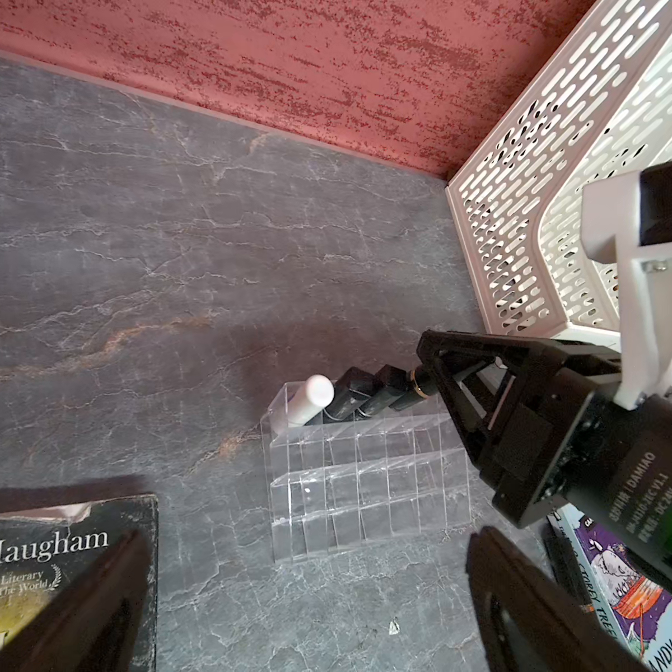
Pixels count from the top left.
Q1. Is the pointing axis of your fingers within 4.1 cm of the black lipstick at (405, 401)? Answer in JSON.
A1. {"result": false}

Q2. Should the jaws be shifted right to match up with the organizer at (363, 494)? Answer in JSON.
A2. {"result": true}

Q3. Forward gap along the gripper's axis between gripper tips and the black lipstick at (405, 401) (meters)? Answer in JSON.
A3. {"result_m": 0.142}

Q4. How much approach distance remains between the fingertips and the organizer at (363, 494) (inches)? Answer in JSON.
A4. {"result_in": 6.0}

